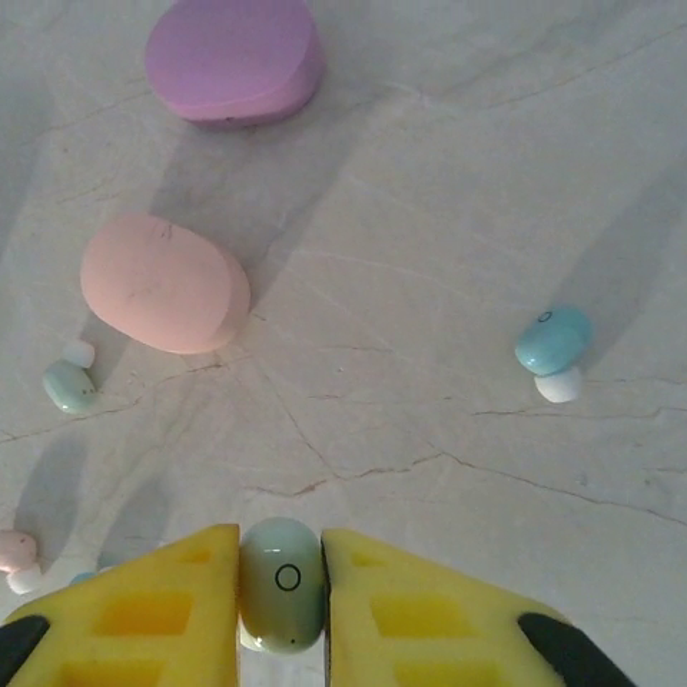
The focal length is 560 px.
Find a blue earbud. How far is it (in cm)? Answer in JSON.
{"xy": [553, 351], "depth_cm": 15.9}
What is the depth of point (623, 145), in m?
0.166
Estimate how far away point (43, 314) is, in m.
0.230
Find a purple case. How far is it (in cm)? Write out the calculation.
Location: (234, 60)
Edge pixels: (145, 62), (324, 62)
Span in the image = 324 - 145 = 179 px
Real span ~ 6.1 cm
Depth = focal length * real span / span in the image = 560 * 6.1 / 179 = 19.1 cm
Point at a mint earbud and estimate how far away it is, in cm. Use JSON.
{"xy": [281, 584], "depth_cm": 8.4}
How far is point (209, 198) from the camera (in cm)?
20.9
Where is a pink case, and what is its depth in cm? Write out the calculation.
Location: (163, 284)
Edge pixels: (86, 247), (243, 325)
Span in the image = sqrt((243 - 86)**2 + (325 - 247)**2) = 175 px
Real span ~ 6.2 cm
Depth = focal length * real span / span in the image = 560 * 6.2 / 175 = 19.8 cm
